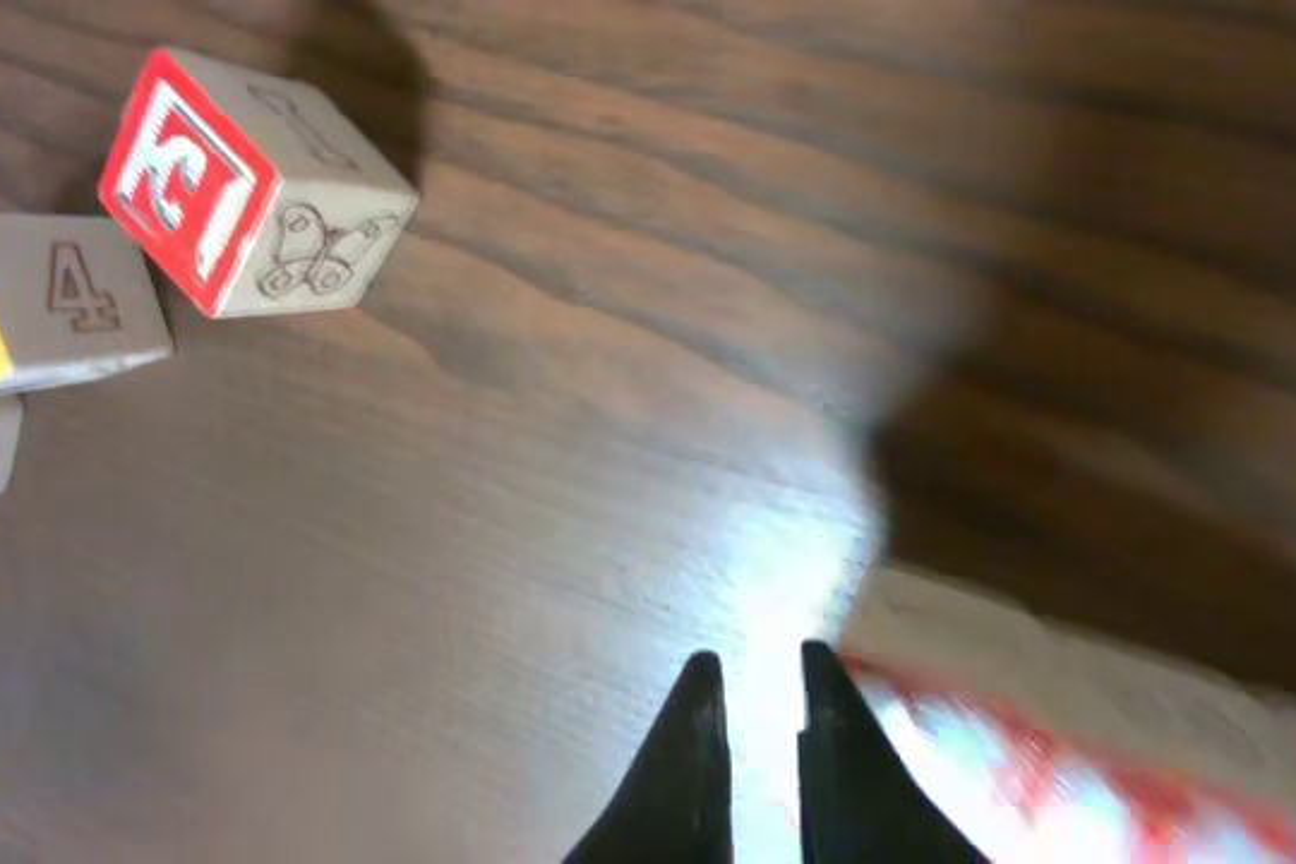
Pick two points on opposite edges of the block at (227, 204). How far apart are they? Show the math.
True size ≈ 4.0 cm
Edge pixels: (164, 268), (330, 102)
Size in the image = sqrt((330 - 164)^2 + (268 - 102)^2) = 235 px
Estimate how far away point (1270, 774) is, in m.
0.092
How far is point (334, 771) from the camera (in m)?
0.180
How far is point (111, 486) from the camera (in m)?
0.186
